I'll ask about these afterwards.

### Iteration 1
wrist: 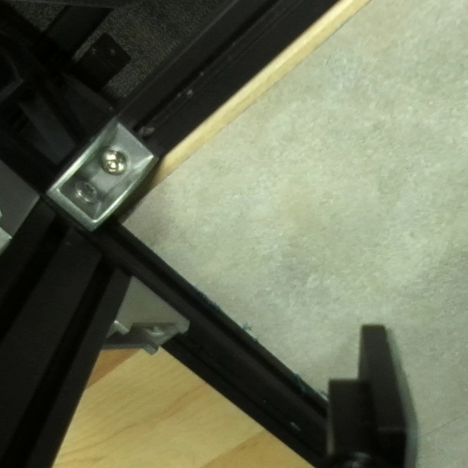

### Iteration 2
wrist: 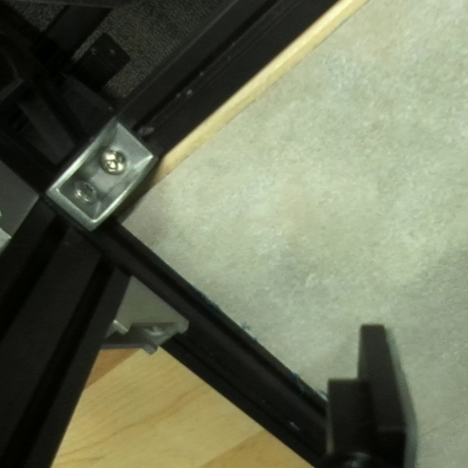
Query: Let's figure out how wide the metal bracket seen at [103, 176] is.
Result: around 2.0 centimetres
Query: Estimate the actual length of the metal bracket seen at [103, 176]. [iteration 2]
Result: around 3.4 centimetres
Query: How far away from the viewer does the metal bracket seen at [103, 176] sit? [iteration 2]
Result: around 23.0 centimetres
